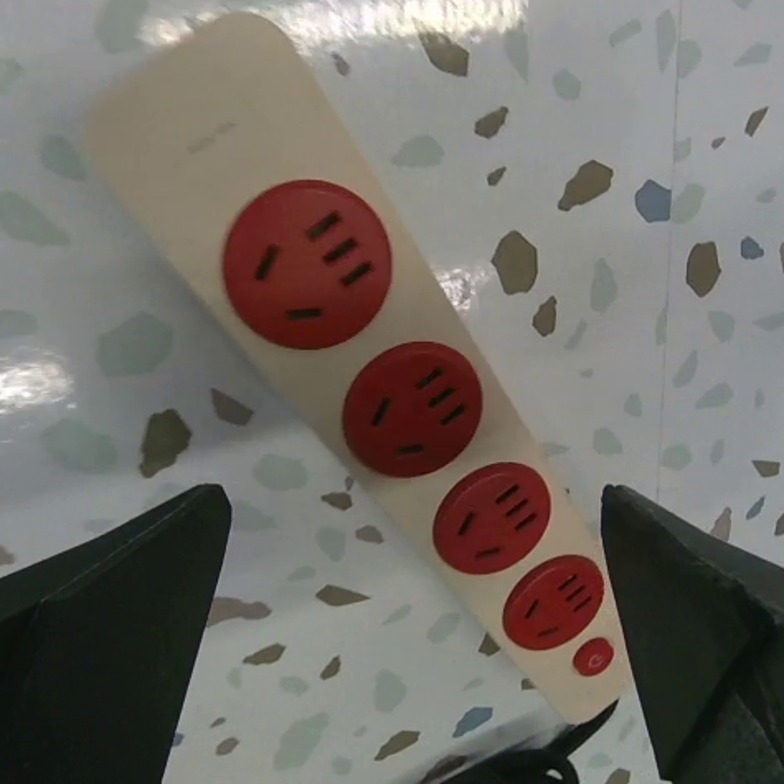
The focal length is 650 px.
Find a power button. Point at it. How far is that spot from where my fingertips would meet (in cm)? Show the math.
Where the fingertips would meet: at (412, 499), depth ≈ 14.8 cm
Power button: at (593, 656), depth ≈ 22.5 cm
Ahead = object depth - fingertip depth = 22.5 - 14.8 = 7.7 cm
Right of the fingertips ≈ 5.9 cm
Down from the fingertips ≈ 6.8 cm
Straight-line distance = √(ahead² + right² + down²) = √(7.7² + 5.9² + 6.8²) = 11.8 cm
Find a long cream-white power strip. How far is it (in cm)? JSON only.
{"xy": [223, 147], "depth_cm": 12.6}
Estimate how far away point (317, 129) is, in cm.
13.3
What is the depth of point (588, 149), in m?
0.184
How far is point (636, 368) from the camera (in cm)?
22.2
